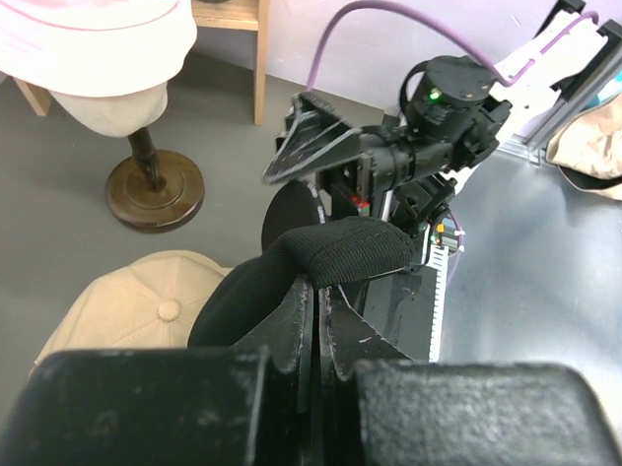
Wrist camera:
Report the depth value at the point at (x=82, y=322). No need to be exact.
approximately 30 centimeters
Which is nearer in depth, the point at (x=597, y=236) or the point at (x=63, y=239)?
the point at (x=63, y=239)
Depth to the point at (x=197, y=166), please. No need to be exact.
approximately 67 centimeters
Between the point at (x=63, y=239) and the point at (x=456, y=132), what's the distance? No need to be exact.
approximately 58 centimeters
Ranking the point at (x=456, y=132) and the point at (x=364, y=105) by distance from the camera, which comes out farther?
the point at (x=364, y=105)
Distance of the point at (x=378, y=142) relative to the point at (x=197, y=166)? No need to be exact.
approximately 40 centimeters
